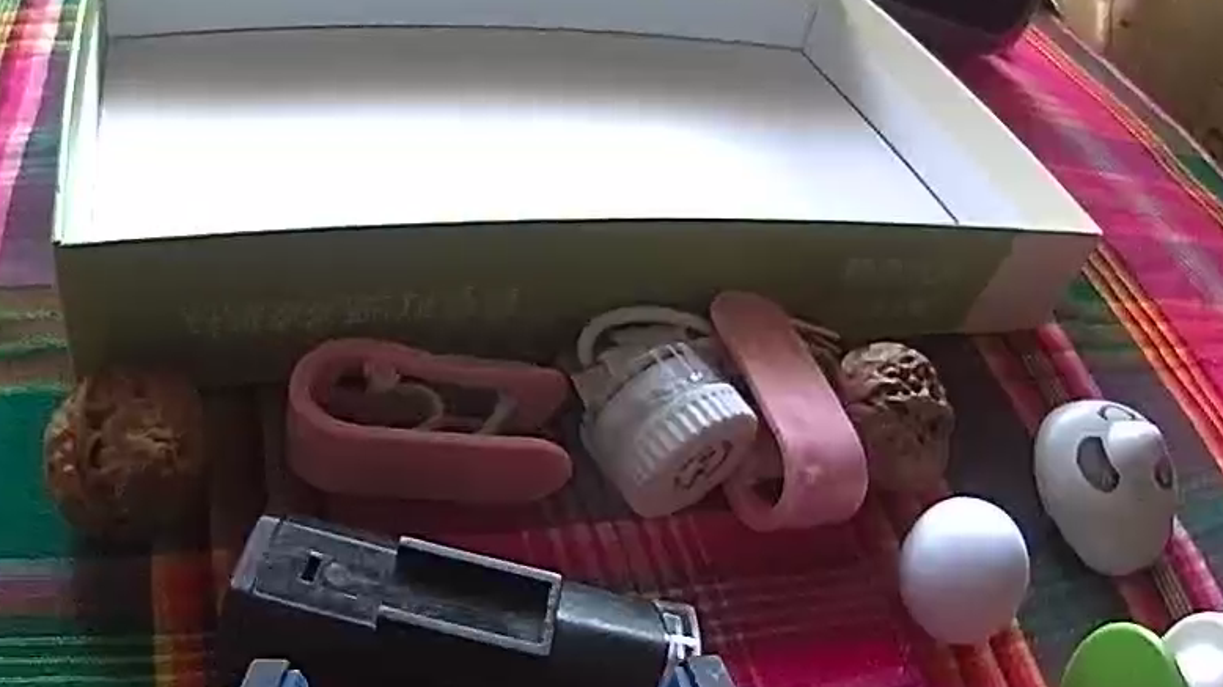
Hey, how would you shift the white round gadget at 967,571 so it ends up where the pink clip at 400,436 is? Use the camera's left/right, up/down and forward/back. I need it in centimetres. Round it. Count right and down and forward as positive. -10, -2, 0
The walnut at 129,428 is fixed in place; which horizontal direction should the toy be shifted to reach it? left
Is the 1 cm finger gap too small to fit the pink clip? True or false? true
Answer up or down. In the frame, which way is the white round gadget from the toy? down
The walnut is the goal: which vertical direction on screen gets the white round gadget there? up
